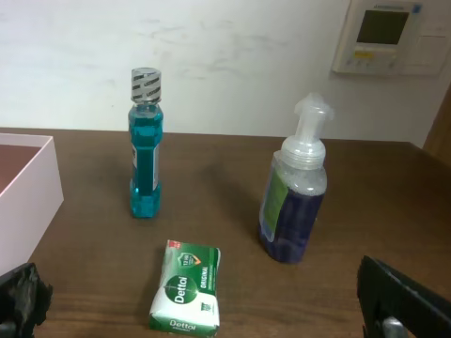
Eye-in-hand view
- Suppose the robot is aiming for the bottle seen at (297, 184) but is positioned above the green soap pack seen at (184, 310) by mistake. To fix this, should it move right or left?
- right
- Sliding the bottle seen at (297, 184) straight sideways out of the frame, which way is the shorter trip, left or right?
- right
